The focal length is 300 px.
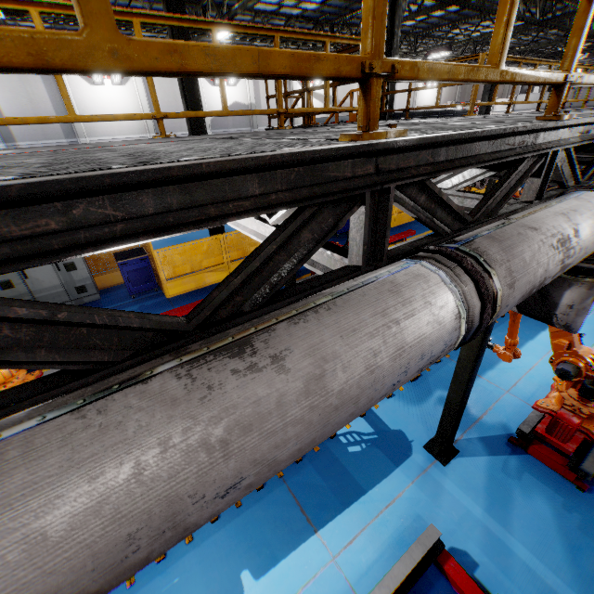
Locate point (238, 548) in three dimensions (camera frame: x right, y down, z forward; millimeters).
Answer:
(-695, 2962, 3504)

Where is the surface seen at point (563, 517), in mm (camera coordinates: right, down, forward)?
(3234, 2672, 3600)

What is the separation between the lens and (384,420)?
487 cm

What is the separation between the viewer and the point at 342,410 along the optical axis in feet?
3.08

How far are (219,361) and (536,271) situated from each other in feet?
5.48

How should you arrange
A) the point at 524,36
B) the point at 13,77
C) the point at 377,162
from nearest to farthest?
the point at 377,162
the point at 13,77
the point at 524,36

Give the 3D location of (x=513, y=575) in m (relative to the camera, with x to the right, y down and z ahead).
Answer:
(2.31, 2.98, 3.17)

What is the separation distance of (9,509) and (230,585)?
3803mm

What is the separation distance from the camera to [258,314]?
1.29m

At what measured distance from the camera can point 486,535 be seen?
3488 millimetres

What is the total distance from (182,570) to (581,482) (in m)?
5.07

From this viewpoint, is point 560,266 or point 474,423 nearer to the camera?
point 560,266

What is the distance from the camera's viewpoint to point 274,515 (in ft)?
12.4

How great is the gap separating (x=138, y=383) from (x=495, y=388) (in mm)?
6200

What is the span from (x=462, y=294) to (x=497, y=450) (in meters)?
4.41

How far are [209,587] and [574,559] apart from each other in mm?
4002

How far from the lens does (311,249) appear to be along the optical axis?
4.42 feet

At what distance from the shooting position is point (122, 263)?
8.30 metres

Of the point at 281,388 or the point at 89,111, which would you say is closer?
the point at 281,388

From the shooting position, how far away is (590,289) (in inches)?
111

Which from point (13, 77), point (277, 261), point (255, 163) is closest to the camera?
point (255, 163)

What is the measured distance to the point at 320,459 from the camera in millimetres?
4363

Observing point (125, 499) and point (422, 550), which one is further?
point (422, 550)
